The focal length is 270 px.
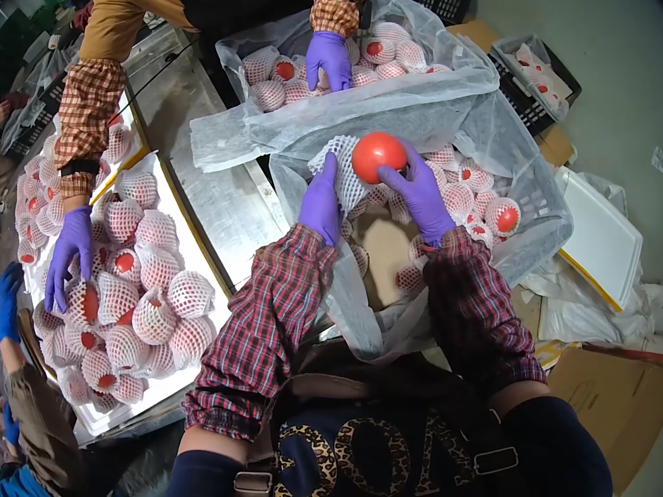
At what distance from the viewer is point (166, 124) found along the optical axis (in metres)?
0.545

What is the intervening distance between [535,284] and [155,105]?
183.0cm

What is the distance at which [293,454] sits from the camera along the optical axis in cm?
17.2

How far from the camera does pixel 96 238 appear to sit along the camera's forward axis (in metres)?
0.377

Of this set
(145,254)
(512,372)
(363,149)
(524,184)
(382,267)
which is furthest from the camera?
(382,267)

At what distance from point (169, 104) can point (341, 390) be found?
2.501 ft

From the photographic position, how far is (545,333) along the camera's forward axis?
4.229 ft

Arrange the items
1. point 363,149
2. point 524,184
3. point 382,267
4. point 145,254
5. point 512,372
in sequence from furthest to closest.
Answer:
point 382,267 > point 524,184 > point 145,254 > point 363,149 > point 512,372

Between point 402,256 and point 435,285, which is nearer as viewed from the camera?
point 435,285

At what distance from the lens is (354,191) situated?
15.39 inches

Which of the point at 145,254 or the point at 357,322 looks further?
the point at 145,254

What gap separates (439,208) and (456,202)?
0.862ft

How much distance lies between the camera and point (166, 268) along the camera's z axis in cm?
41.2

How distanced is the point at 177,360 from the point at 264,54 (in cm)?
62.7

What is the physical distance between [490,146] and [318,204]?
1.399 ft

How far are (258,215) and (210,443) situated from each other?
0.412 m

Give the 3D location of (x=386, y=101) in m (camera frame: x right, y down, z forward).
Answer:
(0.084, -0.226, 0.368)

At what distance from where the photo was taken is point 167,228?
1.406ft

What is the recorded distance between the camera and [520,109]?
0.727m

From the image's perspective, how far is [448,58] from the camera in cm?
47.9

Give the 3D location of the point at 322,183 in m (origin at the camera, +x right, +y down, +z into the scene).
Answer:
(-0.010, -0.077, 0.319)

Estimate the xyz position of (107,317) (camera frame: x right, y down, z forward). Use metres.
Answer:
(-0.353, 0.105, 0.309)
